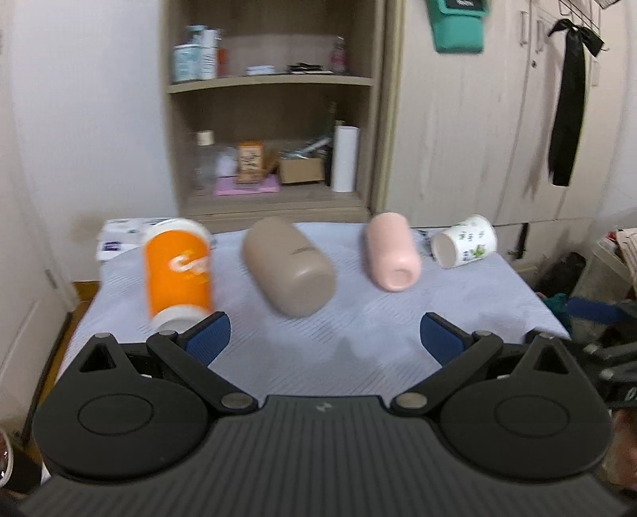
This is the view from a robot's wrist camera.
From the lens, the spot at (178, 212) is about 69.2 centimeters away.
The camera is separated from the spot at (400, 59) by 51.6 centimeters.
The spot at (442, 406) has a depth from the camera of 5.9 centimeters.
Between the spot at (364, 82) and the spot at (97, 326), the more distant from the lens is the spot at (364, 82).
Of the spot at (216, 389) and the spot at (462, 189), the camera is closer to the spot at (216, 389).
